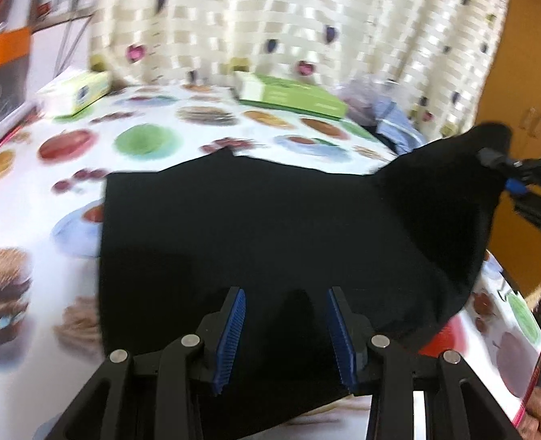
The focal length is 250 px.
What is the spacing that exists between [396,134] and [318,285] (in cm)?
57.4

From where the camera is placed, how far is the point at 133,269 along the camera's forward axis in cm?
13.1

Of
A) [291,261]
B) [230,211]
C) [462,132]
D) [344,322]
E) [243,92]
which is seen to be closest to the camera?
[344,322]

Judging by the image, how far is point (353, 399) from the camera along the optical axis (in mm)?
109

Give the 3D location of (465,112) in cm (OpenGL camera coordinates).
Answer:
(75.6, 43.7, -68.0)

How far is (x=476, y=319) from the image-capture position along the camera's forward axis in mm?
170

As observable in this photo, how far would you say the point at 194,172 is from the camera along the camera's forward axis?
0.206 meters

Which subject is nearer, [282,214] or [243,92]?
[282,214]

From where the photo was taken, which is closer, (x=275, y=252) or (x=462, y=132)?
(x=275, y=252)

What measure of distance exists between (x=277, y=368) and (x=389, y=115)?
0.669 meters

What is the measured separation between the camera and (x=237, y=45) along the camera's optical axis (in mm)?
497

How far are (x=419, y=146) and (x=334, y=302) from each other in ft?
1.958

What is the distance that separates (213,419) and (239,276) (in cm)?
8.2

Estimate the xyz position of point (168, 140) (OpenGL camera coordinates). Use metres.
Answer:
(-0.124, 0.097, -0.273)

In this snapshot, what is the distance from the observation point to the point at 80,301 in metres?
0.113

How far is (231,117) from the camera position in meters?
0.371

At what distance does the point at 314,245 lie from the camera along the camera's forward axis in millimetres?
169

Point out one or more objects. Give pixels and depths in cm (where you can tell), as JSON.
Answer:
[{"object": "food-print cloth", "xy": [46, 202]}, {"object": "green flat box", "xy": [291, 95], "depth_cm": 45.2}, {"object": "tissue box", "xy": [78, 91]}, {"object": "patterned curtain", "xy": [287, 12]}]
